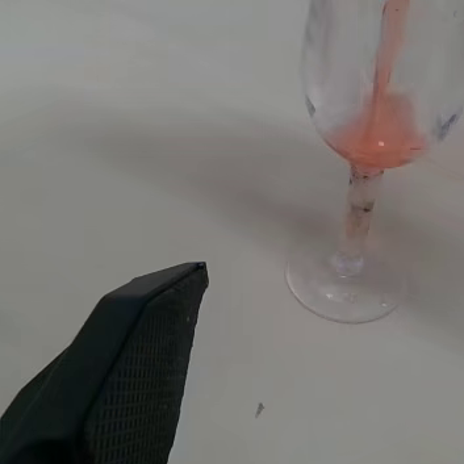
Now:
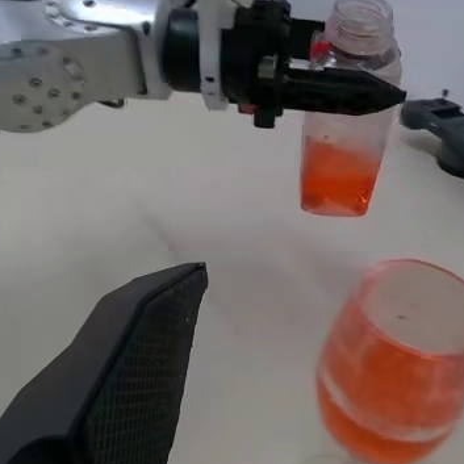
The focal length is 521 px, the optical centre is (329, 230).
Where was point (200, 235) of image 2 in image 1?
[107, 73]
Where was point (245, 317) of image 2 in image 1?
[187, 135]
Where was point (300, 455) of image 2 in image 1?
[292, 238]
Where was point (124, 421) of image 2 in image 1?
on the gripper
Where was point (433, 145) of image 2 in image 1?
out of view
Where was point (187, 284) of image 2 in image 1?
on the gripper
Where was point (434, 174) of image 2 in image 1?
out of view
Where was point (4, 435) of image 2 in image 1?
on the gripper
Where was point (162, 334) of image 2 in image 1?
on the gripper
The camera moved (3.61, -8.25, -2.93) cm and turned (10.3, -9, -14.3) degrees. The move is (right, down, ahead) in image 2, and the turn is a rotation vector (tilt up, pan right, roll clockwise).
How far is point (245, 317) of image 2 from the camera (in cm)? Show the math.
Same point in image 1: (187, 135)
Lens distortion: small
With the camera's turn undone = (187, 135) rotated by (-10.3, 9, 14.3) degrees = (288, 210)
Shift in y = 210 - 317 = -107 px
Pixels from centre = 210 - 230 = -20 px
Depth = (focal length * move down - pixels from centre * move ahead) / shift = (521 * (-8.25) - (-20) * (-2.93)) / (-107) = (-4298.25 - 58.6) / (-107) = -4356.85 / (-107) = 40.7 cm
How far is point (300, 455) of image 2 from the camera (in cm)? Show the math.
Same point in image 1: (292, 238)
Lens distortion: small
With the camera's turn undone = (292, 238) rotated by (-10.3, 9, 14.3) degrees = (361, 333)
Shift in y = 333 - 455 = -122 px
Pixels from centre = 333 - 230 = 103 px
Depth = (focal length * move down - pixels from centre * move ahead) / shift = (521 * (-8.25) - 103 * (-2.93)) / (-122) = (-4298.25 - (-301.79)) / (-122) = -3996.46 / (-122) = 32.8 cm
